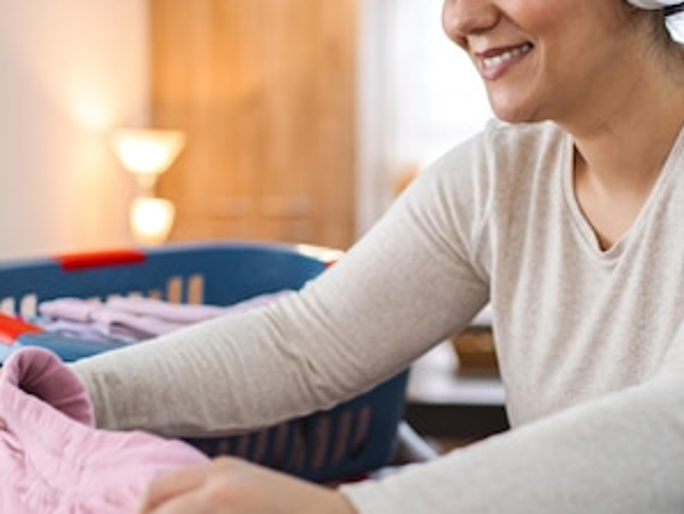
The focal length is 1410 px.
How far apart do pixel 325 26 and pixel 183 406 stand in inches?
180

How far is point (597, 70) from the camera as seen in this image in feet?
3.65

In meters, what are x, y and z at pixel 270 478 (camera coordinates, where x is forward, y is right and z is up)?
(0.74, -0.04, -0.12)

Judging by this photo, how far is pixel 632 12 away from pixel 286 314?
430 millimetres

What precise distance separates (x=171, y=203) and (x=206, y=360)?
4.65m

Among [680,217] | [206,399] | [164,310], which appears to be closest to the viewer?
[680,217]

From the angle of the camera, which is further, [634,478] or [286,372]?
[286,372]

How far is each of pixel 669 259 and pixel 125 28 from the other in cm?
490

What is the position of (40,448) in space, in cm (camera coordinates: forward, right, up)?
(101, -21, -14)

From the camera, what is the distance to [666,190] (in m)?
1.09

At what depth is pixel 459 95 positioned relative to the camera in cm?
598

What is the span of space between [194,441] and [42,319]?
0.41 metres

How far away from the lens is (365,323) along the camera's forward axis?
133 centimetres

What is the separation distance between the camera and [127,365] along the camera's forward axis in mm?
1229

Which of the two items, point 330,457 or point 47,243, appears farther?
point 47,243

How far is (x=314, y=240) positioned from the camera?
18.7ft

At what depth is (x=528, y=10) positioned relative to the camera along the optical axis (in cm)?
108

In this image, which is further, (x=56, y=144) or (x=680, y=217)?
(x=56, y=144)

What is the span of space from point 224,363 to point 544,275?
0.30m

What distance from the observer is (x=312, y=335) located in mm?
1320

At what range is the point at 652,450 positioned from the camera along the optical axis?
763 mm

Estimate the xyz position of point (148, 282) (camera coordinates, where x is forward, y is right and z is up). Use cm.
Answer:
(231, -32, -4)

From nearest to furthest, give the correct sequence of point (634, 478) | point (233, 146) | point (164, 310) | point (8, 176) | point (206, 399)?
1. point (634, 478)
2. point (206, 399)
3. point (164, 310)
4. point (8, 176)
5. point (233, 146)
